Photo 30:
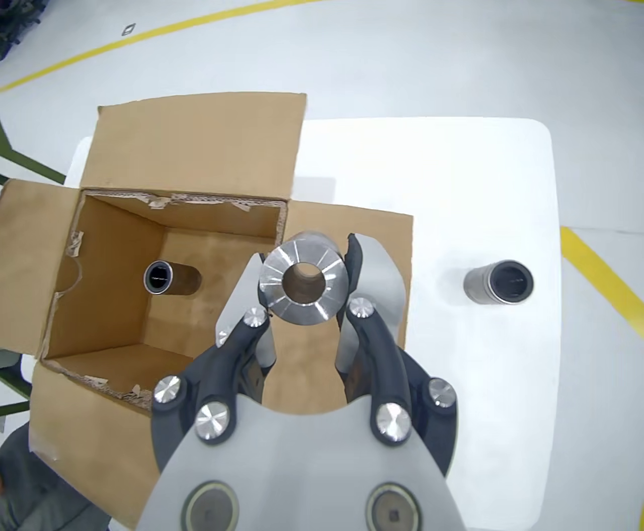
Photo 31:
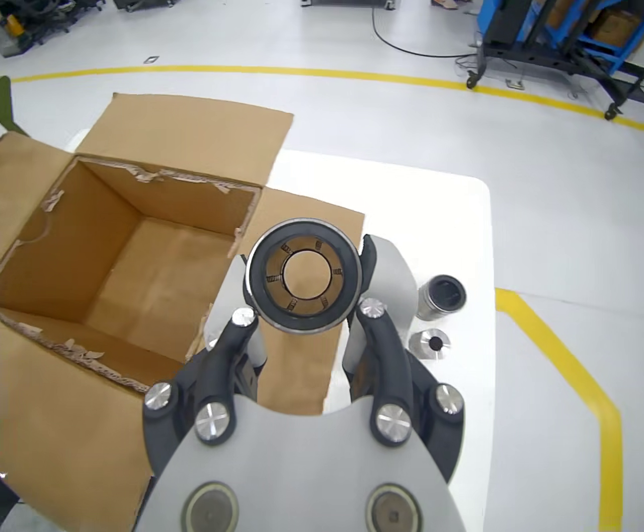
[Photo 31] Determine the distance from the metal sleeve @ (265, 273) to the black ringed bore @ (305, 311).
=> That's roughly 2.3 cm.
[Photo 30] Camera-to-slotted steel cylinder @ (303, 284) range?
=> Around 10.1 cm.
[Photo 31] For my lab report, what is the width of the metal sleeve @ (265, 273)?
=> About 4.7 cm across.
